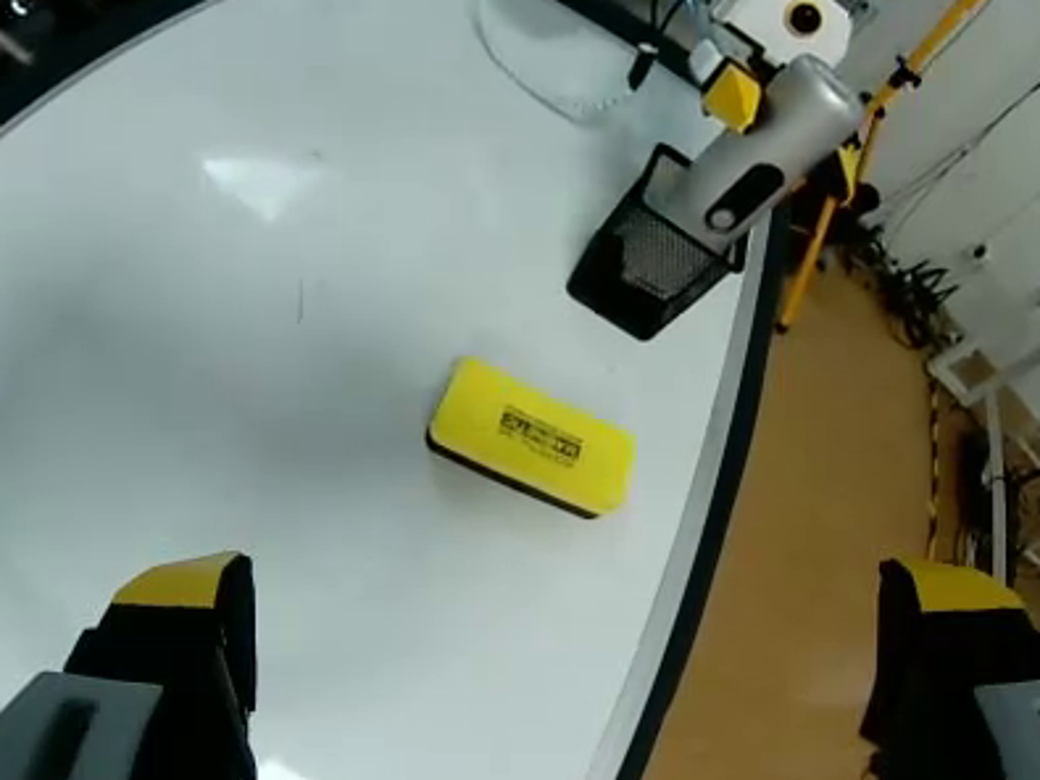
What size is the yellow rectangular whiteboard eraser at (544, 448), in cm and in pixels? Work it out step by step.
Physical span ≈ 10.7 cm
Opposite edges: (444, 399), (626, 488)
Span in pixels = √((626 − 444)² + (488 − 399)²) = 203 px
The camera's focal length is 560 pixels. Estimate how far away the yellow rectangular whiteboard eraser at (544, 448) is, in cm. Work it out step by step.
Distance from the camera = focal length × physical span / span in pixels = 560 × 10.7 / 203 = 29.5 cm
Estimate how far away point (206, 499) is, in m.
0.218
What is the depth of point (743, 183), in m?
0.280
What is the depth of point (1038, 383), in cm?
239.7
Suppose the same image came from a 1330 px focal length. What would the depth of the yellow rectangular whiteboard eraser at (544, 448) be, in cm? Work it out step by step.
Distance from the camera = focal length × physical span / span in pixels = 1330 × 10.7 / 203 = 70.1 cm
